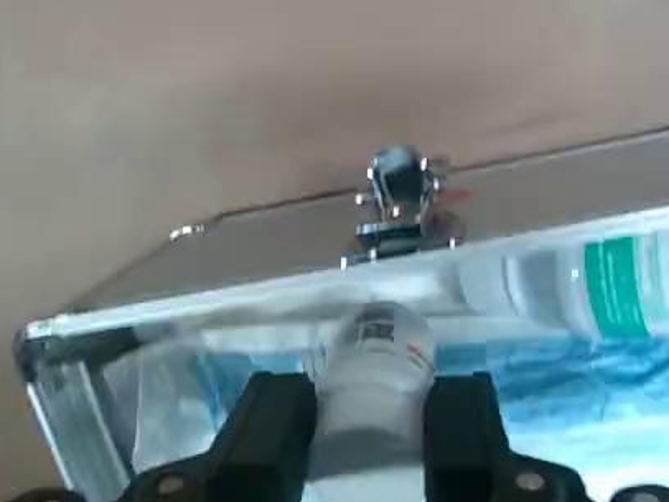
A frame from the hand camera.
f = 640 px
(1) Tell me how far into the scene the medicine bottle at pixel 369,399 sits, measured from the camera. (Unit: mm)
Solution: around 133mm
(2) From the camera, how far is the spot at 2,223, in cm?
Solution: around 34.1cm
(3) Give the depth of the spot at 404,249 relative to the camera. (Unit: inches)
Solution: around 6.7in
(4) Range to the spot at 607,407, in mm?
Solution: around 187mm
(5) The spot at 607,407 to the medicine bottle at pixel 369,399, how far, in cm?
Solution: around 9.4cm
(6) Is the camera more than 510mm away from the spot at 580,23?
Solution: no
